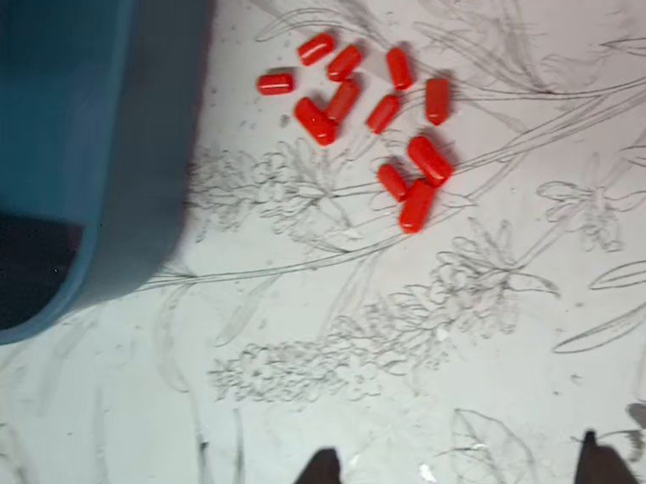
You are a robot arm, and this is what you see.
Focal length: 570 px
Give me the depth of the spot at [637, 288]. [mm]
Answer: ~218mm
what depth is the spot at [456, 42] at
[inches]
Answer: ~9.8in
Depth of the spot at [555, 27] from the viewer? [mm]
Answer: ~228mm
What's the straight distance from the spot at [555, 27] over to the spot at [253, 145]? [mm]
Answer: ~155mm
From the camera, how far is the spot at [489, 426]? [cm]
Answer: ~24.9cm
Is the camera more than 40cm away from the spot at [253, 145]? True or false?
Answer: false
